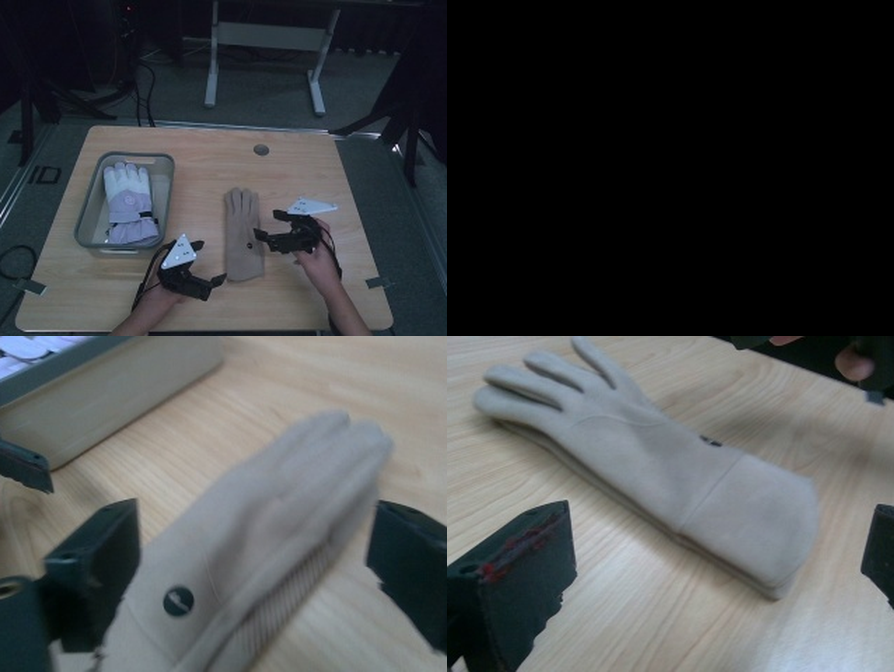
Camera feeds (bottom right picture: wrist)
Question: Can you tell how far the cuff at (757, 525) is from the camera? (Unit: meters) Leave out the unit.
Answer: 0.153

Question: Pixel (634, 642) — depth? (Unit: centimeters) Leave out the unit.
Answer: 12.8

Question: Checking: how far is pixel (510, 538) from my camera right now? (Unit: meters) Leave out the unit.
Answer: 0.070

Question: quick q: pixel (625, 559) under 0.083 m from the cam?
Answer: no

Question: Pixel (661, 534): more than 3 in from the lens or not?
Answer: yes

